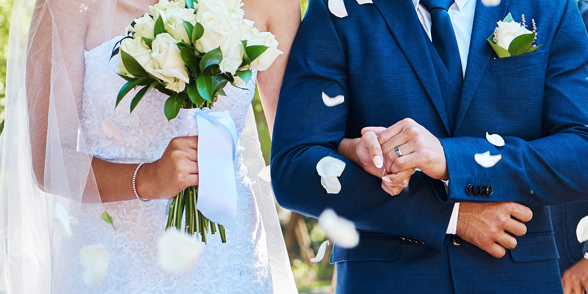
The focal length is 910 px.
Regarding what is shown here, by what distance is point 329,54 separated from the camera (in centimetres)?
287

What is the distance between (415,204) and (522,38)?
60 cm

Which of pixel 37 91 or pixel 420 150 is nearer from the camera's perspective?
pixel 420 150

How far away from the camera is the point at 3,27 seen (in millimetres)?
15060

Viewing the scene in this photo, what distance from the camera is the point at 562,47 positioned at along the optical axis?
2867 mm

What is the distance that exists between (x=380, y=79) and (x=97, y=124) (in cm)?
101

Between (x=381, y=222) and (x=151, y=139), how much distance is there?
930 mm

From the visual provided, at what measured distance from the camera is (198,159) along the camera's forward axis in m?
2.80

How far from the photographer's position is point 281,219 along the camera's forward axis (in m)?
17.7

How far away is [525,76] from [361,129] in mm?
530

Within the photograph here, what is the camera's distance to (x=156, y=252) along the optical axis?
10.1 feet

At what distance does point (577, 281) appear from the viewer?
12.1 ft

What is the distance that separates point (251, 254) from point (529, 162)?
3.47ft

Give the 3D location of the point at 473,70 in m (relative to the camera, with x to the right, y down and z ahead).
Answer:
(0.55, -0.23, 2.77)

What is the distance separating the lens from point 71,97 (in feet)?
10.1

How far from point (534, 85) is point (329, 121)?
0.64m

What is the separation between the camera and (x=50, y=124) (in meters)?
3.03

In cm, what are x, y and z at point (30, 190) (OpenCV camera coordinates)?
(-91, 15, 318)

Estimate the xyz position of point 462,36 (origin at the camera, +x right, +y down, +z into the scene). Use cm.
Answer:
(54, -35, 291)
